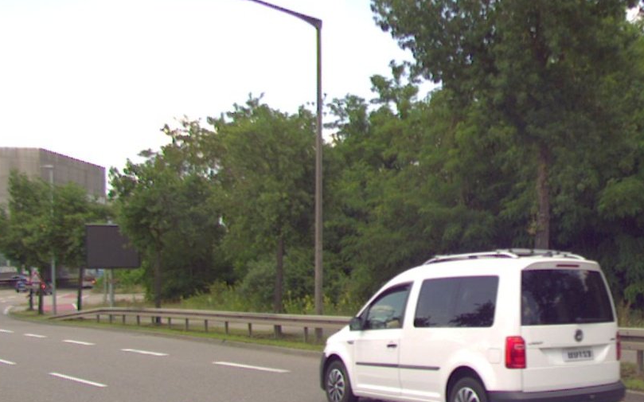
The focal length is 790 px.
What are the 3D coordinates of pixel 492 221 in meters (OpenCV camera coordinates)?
(4.92, 0.55, 22.60)

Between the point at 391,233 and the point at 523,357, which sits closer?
the point at 523,357

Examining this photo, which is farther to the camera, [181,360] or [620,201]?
[181,360]

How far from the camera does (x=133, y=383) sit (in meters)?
14.7

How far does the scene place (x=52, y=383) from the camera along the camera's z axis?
600 inches

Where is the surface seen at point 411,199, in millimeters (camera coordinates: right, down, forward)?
(2815, -72, 24743)

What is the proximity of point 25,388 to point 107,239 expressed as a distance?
28.1 meters

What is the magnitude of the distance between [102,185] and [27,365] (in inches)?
649

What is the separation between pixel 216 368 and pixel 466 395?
35.5 feet

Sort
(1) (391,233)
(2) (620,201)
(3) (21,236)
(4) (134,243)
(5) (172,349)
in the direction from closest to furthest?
(2) (620,201) < (5) (172,349) < (1) (391,233) < (4) (134,243) < (3) (21,236)

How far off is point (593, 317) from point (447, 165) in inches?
695

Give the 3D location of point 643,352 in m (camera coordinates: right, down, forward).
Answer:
(2.72, 1.23, 6.33)

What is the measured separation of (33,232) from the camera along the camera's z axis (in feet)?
146

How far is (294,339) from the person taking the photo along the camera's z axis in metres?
25.4

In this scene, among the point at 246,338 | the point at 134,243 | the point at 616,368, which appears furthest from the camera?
the point at 134,243

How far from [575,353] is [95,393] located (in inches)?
356

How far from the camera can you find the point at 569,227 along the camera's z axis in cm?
2083

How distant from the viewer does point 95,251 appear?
1642 inches

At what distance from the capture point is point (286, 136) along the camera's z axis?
24152mm

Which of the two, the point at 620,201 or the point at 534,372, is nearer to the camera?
the point at 534,372

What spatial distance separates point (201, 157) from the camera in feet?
193

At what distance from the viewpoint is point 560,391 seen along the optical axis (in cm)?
663

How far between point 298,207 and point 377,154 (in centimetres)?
1463
